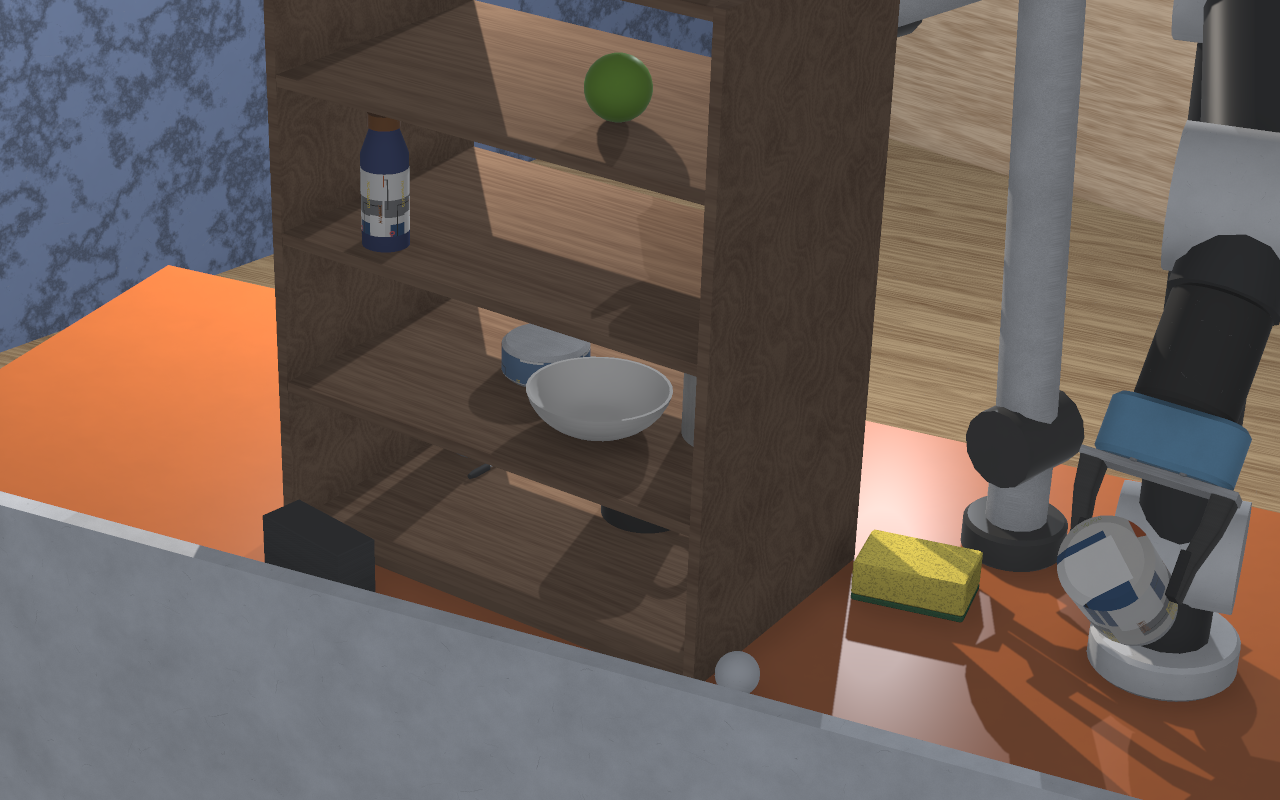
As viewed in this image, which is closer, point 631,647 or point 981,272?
point 631,647

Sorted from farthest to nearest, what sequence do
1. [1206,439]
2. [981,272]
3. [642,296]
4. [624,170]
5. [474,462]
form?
[981,272] > [474,462] > [642,296] > [624,170] > [1206,439]

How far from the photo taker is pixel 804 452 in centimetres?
218.5

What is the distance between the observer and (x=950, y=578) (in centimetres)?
223.7

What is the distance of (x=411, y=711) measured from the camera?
198.4 centimetres

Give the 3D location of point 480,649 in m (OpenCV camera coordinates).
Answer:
(-0.127, 0.199, 1.926)

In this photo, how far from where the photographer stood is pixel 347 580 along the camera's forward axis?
87.65 inches

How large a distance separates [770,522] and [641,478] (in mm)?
127

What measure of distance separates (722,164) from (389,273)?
0.386 meters

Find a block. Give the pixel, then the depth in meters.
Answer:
[318, 545], 2.222 meters

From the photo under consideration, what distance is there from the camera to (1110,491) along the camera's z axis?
8.150 feet

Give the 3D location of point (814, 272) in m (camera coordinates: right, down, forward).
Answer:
(0.152, -0.111, 2.101)

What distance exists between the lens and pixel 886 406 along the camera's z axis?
15.047ft

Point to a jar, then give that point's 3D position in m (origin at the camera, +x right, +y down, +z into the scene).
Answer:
(1117,580), at (0.299, 0.113, 1.507)

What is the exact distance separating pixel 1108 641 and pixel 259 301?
3.782 feet

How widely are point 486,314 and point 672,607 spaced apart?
1.283 ft

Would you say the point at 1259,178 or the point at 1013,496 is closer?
the point at 1259,178

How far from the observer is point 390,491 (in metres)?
2.414

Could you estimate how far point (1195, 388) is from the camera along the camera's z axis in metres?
1.560
